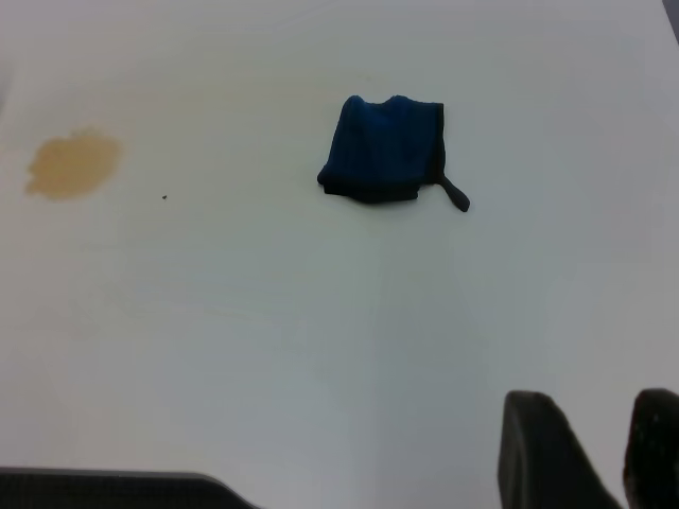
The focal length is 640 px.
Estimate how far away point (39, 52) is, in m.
0.692
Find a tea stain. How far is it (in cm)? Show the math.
Position in the image: (72, 163)
Opposite edges: (27, 179), (121, 149)
Size in the image = sqrt((121 - 27)^2 + (179 - 149)^2) = 99 px
Actual size: about 8.8 cm
Depth = focal length * actual size / size in the image = 640 * 8.8 / 99 = 56.9 cm
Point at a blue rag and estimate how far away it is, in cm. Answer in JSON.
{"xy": [383, 162], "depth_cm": 59.0}
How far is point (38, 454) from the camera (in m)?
0.465
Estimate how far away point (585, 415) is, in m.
0.478
